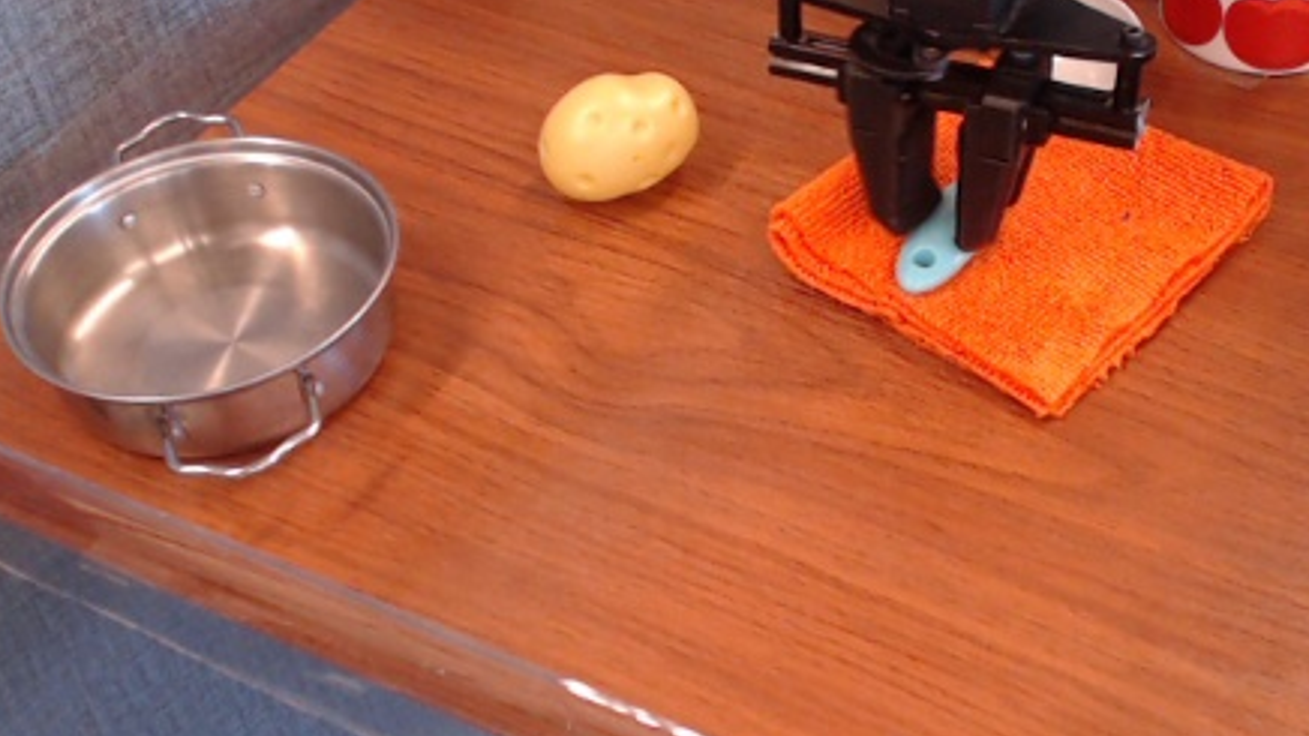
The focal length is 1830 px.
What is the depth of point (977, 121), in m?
0.460
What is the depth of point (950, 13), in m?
0.448
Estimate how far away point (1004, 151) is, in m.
0.462
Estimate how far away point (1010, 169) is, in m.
0.465
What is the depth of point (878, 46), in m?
0.468
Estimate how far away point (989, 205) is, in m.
0.475
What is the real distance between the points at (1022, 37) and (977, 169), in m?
0.039
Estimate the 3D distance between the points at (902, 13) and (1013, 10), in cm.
2.8
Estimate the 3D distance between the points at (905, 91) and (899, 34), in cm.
1.5
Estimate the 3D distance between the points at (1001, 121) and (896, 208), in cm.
4.6
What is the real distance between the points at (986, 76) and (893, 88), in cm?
2.4
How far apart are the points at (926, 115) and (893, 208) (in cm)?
2.8
